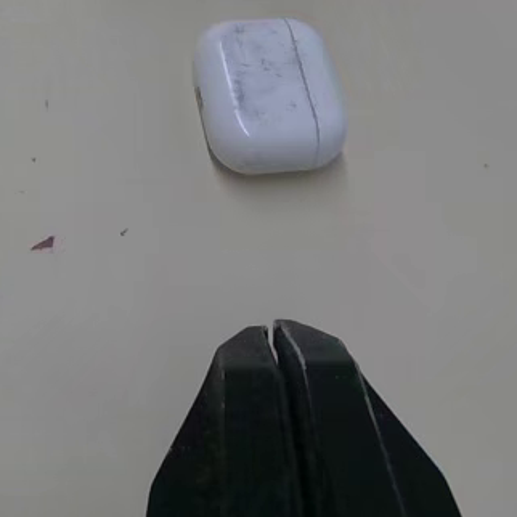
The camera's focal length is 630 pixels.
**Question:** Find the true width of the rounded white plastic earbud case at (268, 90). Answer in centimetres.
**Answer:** 4.4 cm

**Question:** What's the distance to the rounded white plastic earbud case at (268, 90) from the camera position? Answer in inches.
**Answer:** 7.3 in

